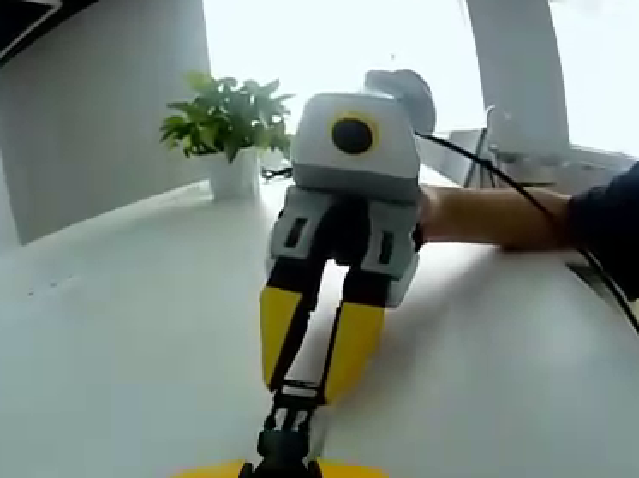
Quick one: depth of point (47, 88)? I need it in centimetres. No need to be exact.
220

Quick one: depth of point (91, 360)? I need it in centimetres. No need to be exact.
22

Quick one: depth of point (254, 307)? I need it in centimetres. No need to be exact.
29

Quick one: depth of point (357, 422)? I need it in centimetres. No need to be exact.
16

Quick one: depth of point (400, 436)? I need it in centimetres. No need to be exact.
14

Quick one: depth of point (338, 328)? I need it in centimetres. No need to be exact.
17

